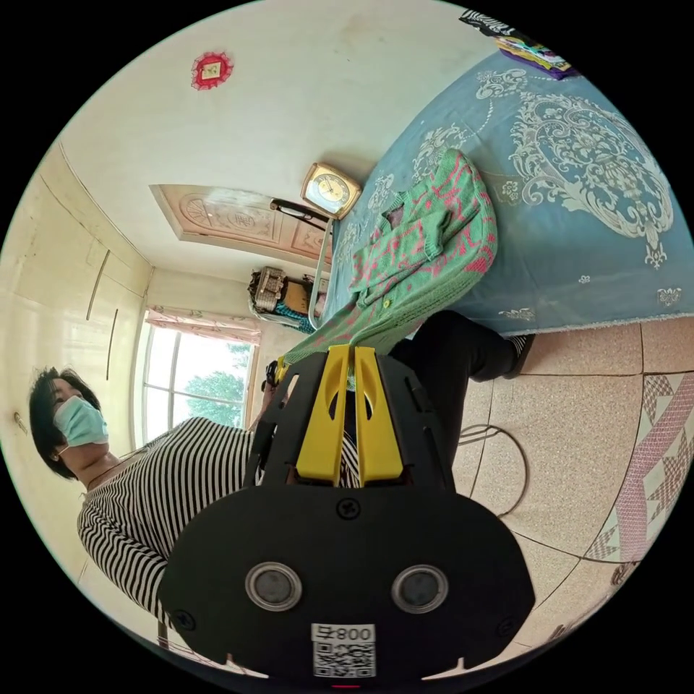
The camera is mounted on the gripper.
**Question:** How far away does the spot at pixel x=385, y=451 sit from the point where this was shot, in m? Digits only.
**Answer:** 0.065

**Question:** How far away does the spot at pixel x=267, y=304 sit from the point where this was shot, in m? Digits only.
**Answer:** 2.260

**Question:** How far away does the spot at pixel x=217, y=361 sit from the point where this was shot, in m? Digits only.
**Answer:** 2.774

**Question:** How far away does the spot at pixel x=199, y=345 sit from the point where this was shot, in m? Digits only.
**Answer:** 2.670

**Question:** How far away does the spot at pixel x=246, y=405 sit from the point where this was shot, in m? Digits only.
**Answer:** 2.798

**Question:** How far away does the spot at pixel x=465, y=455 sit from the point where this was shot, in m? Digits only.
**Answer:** 0.705

